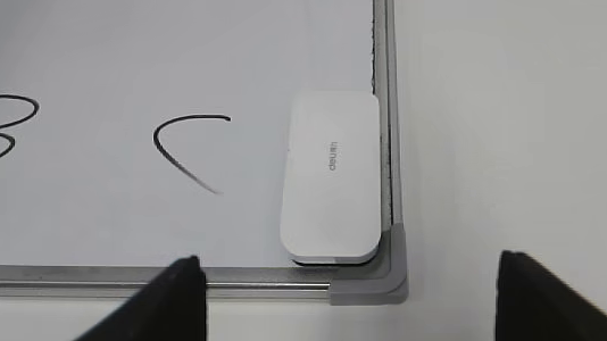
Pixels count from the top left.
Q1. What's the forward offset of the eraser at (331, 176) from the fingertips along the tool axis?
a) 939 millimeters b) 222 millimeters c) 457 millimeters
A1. b)

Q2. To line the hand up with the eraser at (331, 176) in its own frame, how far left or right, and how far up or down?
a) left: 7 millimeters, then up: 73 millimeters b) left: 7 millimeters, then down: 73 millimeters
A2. b)

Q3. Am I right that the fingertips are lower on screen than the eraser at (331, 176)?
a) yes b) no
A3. a)

